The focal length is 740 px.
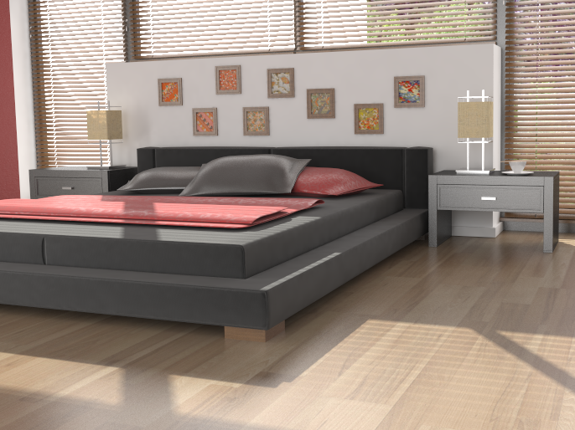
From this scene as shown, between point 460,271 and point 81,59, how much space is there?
386cm

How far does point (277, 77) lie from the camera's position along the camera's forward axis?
5.08 m

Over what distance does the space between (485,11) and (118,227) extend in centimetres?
284

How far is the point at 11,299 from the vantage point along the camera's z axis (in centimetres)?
301

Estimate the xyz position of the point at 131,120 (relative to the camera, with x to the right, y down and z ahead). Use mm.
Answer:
(-1170, -709, 5633)

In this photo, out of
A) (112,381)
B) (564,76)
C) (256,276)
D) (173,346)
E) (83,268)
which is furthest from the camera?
(564,76)

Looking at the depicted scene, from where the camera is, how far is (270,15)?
535 centimetres

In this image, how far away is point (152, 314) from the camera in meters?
2.74

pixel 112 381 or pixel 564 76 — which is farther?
pixel 564 76

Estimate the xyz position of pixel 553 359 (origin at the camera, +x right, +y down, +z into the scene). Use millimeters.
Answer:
(835, 454, 2306)

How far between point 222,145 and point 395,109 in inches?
51.4

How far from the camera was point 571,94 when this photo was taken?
4569 millimetres

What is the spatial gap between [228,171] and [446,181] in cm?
128

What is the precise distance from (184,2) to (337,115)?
1620 millimetres

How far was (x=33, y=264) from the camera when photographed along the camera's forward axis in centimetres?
311

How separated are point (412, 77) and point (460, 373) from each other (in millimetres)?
2827

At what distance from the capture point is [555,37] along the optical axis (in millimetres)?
4605

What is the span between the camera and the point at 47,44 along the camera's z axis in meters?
6.22

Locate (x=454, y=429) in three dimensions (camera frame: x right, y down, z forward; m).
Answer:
(0.41, 0.53, 1.82)

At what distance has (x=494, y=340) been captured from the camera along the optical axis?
8.25 ft

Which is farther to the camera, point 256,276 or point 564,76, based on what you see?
point 564,76

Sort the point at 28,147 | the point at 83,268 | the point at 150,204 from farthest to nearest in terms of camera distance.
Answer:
the point at 28,147 > the point at 150,204 > the point at 83,268

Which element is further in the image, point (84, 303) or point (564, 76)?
point (564, 76)
